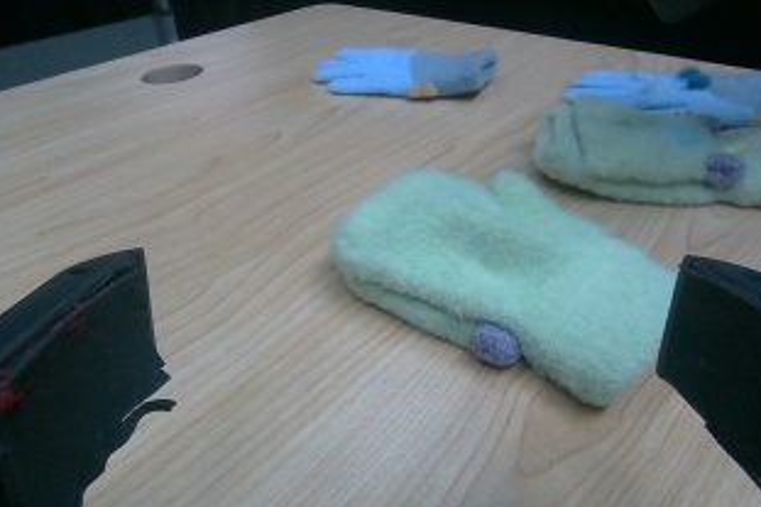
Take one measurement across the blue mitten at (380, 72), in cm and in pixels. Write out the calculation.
Real size: about 12.7 cm
Edge pixels: (316, 71), (493, 75)
Apparent size = sqrt((493 - 316)^2 + (75 - 71)^2) = 177 px
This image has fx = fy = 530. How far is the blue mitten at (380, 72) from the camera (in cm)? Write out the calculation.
Depth = focal length * real size / apparent size = 530 * 12.7 / 177 = 38.0 cm
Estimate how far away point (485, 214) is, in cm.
19.9
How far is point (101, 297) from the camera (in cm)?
7.8
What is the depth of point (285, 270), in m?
0.21
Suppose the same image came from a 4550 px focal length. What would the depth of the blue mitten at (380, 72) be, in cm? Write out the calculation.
Depth = focal length * real size / apparent size = 4550 * 12.7 / 177 = 326.5 cm
